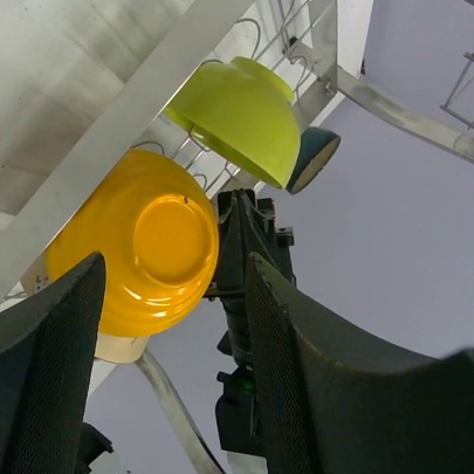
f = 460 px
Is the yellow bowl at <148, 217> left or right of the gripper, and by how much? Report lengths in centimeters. Looks like 1.8 cm left.
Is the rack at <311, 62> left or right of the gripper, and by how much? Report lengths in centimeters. Looks like 13.0 cm right.
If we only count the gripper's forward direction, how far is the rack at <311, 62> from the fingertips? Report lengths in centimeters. Around 34.1 cm forward.
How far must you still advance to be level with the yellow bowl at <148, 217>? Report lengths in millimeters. Around 88 mm forward.
